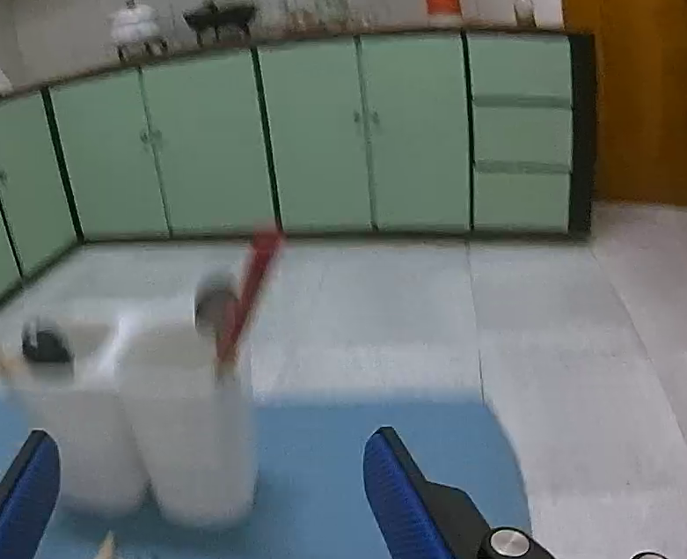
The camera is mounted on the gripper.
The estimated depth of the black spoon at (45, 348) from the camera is 0.31 meters.
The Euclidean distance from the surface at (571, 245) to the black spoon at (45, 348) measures 1.97 meters.
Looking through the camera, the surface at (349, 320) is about 1.55 meters away.
